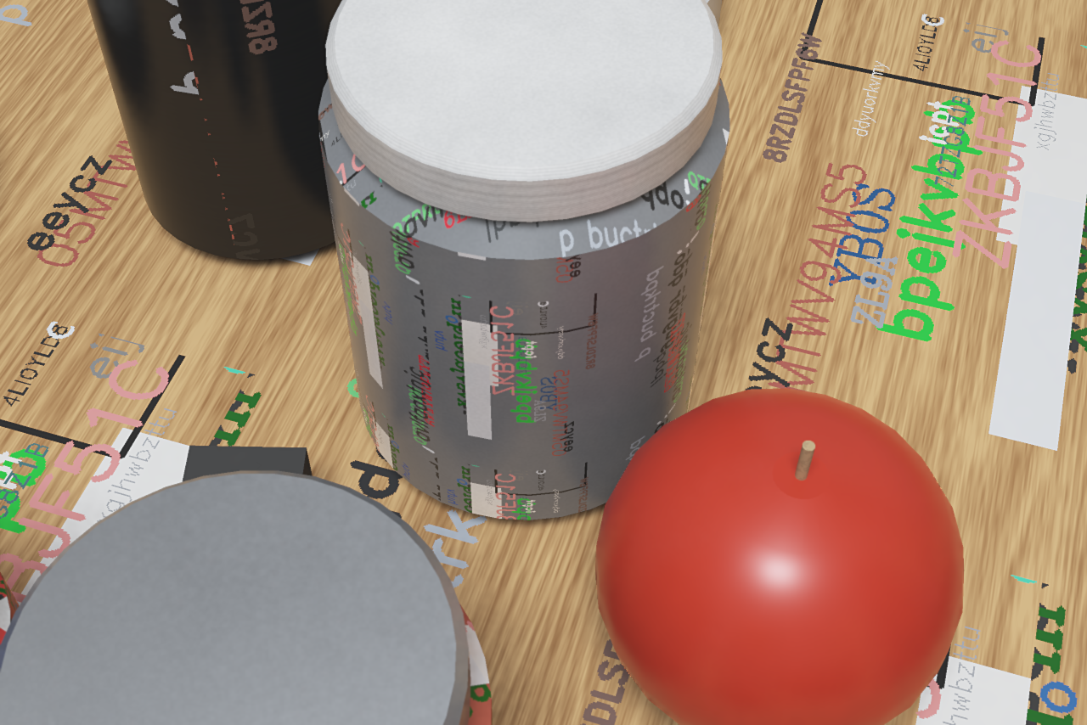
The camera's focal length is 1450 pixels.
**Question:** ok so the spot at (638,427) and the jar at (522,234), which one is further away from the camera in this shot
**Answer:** the spot at (638,427)

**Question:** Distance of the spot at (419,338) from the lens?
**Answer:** roughly 31.3 cm

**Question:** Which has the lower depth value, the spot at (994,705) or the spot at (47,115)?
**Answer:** the spot at (994,705)

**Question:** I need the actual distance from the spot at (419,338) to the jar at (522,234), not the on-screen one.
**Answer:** roughly 4.2 cm

